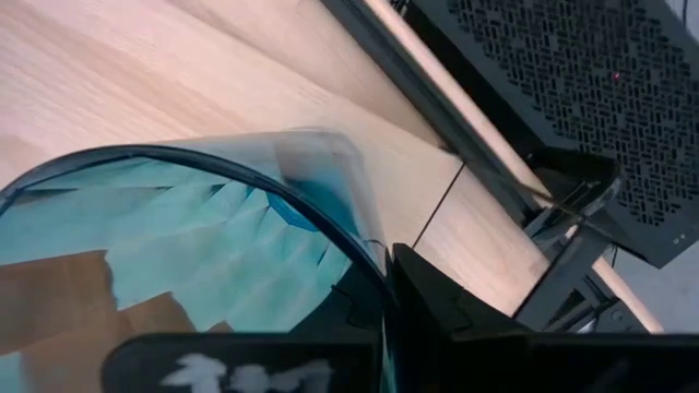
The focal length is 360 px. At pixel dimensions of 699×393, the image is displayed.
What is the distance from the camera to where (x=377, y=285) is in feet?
0.246

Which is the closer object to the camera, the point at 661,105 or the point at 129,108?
the point at 129,108

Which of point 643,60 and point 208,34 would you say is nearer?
point 208,34

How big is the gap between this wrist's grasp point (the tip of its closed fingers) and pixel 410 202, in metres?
0.131

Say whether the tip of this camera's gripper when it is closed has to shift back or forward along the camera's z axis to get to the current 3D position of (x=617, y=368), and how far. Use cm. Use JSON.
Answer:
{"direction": "back", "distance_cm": 7.5}

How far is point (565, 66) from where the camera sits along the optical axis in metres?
0.485

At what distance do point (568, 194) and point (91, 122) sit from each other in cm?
33.5

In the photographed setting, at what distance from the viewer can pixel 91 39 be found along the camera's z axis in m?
0.217

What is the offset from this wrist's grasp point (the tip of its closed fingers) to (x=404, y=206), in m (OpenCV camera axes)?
(0.025, -0.012, 0.128)

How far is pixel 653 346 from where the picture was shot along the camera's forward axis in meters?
0.033

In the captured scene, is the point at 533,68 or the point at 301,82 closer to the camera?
the point at 301,82

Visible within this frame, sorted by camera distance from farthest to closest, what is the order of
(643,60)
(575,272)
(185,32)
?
(643,60) > (185,32) > (575,272)

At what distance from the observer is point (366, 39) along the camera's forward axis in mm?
239

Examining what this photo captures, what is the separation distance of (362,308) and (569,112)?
1.819 feet

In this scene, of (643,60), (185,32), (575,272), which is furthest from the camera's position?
(643,60)

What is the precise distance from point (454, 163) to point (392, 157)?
41mm

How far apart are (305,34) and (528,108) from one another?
0.380 m

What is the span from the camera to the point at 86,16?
0.702ft

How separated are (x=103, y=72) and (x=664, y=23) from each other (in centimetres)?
65.1

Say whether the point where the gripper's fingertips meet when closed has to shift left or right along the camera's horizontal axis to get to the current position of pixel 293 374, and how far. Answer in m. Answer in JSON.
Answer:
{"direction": "left", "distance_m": 0.016}

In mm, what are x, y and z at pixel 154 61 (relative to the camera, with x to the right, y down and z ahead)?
(-125, -86, 220)

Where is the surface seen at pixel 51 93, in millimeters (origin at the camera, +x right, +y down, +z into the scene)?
(-194, -68, 225)

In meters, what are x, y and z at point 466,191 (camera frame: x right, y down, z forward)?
(0.091, -0.005, 0.278)

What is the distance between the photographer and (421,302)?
0.069 metres

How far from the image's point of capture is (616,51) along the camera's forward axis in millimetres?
479

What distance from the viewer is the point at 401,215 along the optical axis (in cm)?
23.9

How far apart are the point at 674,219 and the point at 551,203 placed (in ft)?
1.467
